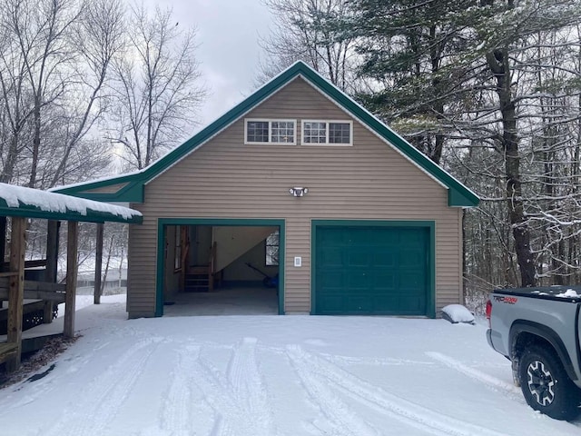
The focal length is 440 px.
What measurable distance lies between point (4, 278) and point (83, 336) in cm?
206

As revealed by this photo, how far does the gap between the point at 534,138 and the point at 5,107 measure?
789 inches

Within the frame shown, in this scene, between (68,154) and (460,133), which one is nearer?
(460,133)

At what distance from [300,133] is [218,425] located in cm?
744

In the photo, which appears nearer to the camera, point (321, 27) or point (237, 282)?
point (321, 27)

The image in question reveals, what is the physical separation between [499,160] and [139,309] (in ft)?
39.0

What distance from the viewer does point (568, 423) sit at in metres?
4.07

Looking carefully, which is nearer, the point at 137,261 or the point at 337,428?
the point at 337,428

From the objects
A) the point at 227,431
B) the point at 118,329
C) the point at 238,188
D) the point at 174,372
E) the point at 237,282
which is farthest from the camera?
the point at 237,282

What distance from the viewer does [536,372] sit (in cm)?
445

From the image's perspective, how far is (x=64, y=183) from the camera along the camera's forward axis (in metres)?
20.8

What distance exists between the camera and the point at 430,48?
535 inches

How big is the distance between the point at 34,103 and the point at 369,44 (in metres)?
13.8

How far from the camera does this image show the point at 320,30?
1434cm

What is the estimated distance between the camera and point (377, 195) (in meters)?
10.2

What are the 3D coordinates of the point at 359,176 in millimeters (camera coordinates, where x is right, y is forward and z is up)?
(1612, 10242, 959)

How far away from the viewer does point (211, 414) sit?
4266 mm

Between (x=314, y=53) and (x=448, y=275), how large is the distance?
1509 centimetres

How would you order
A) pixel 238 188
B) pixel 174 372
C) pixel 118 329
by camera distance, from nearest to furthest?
pixel 174 372
pixel 118 329
pixel 238 188

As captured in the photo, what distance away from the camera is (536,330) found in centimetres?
446

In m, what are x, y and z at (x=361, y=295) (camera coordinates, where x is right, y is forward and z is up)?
(1.66, 10.28, -1.81)

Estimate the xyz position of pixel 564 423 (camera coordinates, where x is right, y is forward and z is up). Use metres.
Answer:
(2.52, 4.06, -1.89)

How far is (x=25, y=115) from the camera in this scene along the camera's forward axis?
18.3 meters
